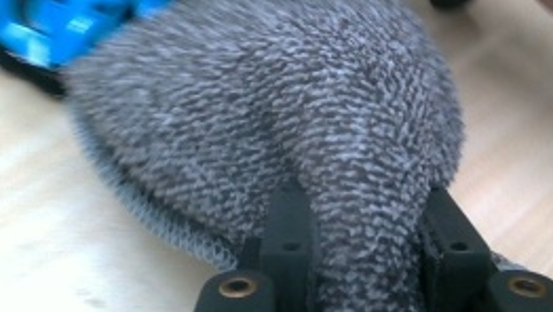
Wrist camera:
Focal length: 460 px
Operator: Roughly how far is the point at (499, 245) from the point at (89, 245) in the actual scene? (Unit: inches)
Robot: around 6.0 inches
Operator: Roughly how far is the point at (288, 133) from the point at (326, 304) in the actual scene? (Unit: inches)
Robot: around 1.3 inches
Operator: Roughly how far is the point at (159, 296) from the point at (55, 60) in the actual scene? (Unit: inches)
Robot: around 3.3 inches
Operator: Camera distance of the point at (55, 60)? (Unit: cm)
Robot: around 15.5 centimeters
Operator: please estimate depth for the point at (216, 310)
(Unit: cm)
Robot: around 6.3 centimeters
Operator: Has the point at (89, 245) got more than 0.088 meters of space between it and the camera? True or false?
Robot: true
